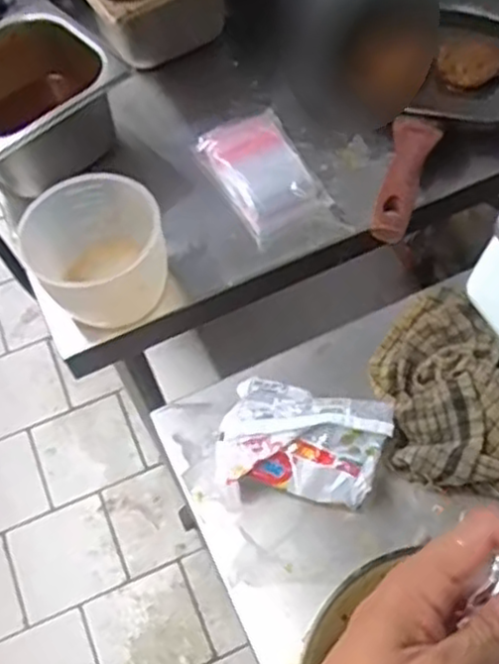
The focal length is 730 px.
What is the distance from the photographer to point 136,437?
1450mm

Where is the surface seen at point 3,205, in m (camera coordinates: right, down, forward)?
(-0.258, -0.132, 0.789)

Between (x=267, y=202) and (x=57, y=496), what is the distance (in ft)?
3.118

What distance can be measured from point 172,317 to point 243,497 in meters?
0.186

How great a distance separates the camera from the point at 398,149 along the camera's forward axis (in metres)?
0.709

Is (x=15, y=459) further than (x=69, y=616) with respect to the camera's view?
Yes

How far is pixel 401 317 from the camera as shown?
0.650 m

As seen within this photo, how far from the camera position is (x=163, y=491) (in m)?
1.374

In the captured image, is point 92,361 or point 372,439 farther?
point 92,361

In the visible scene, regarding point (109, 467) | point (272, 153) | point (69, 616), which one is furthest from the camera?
point (109, 467)

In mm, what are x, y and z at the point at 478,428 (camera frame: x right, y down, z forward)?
(176, 74, 546)

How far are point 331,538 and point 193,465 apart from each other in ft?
0.423

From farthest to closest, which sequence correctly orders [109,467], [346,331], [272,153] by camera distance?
[109,467], [272,153], [346,331]

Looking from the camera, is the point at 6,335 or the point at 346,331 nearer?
the point at 346,331

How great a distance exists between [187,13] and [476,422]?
0.537m

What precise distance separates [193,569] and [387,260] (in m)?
0.681

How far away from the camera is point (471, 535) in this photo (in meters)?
0.290

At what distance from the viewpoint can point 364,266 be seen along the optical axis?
4.522ft

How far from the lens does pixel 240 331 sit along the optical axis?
138.6cm

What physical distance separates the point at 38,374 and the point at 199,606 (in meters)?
0.644

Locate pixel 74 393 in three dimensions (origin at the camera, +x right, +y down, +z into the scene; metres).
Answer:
(-0.355, 0.128, 1.500)

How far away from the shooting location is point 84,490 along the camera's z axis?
56.93 inches

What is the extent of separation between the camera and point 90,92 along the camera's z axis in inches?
27.61
